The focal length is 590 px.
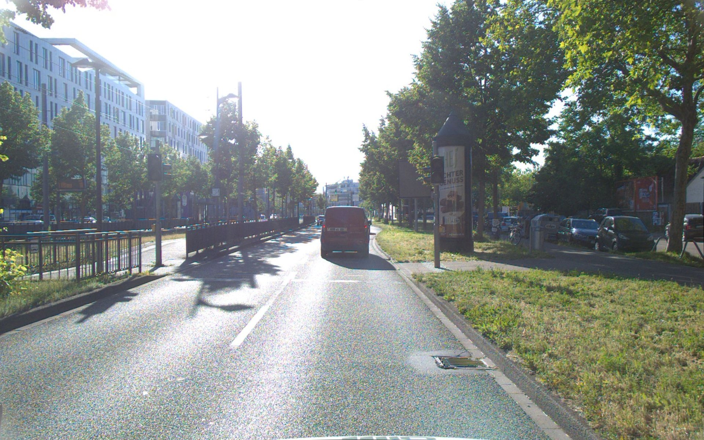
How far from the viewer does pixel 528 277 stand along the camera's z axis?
1326 centimetres

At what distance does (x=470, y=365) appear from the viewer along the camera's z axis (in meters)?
6.52

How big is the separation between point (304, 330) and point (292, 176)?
41262 millimetres

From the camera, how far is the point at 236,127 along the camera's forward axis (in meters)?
28.9

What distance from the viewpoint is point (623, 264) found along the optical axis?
1710 cm

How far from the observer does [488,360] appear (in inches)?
268

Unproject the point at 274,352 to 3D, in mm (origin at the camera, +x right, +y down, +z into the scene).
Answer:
(-987, 1535, 7007)

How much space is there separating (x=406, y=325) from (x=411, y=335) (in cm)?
61

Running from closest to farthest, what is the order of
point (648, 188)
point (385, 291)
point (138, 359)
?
point (138, 359)
point (385, 291)
point (648, 188)

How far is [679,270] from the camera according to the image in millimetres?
15302

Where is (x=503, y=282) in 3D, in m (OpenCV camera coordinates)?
(3.05, 1.32, 12.43)

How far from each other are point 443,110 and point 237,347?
20442 mm

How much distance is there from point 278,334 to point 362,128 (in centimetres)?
5221

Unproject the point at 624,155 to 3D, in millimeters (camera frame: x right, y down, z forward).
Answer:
(24866, -5438, 55263)

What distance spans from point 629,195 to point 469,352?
51348 millimetres

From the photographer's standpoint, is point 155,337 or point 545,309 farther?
point 545,309

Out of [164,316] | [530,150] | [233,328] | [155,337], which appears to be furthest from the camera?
[530,150]

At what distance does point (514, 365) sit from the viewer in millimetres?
5986

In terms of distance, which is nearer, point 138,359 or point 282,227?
point 138,359

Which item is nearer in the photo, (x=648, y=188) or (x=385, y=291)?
(x=385, y=291)

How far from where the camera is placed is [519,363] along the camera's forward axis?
5982 mm

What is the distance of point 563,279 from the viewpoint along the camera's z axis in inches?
493

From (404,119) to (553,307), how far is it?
66.5 feet
